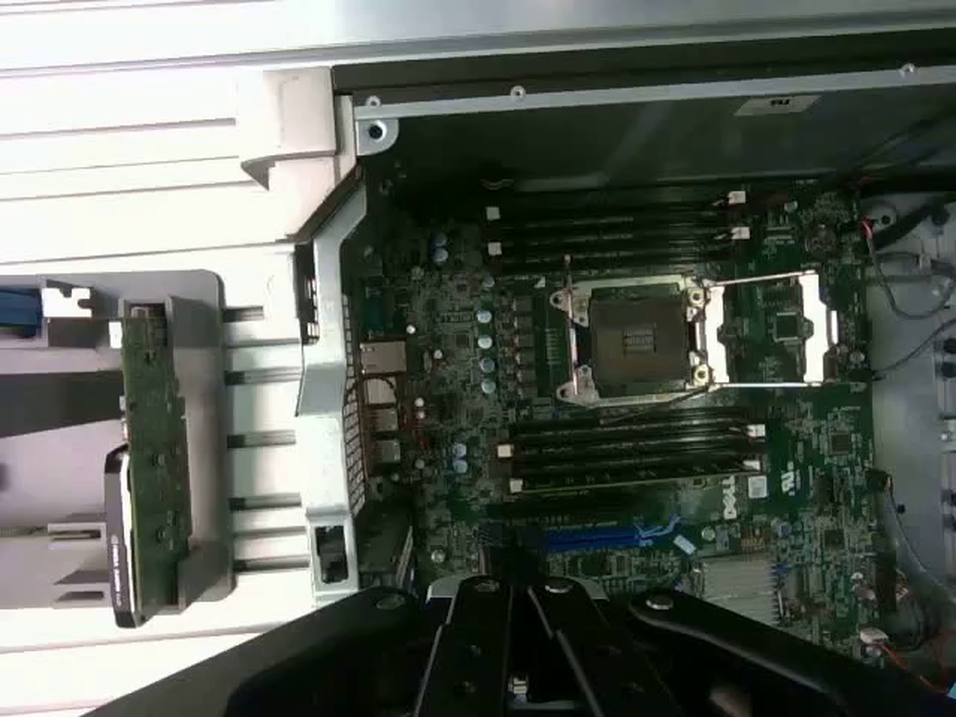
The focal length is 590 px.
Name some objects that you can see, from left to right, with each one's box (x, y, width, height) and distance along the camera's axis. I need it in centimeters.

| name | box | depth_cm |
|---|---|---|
| green computer motherboard | [347, 185, 530, 471] | 35.1 |
| blue connector | [547, 515, 133, 38] | 35.3 |
| silver heatsink | [702, 556, 78, 70] | 35.3 |

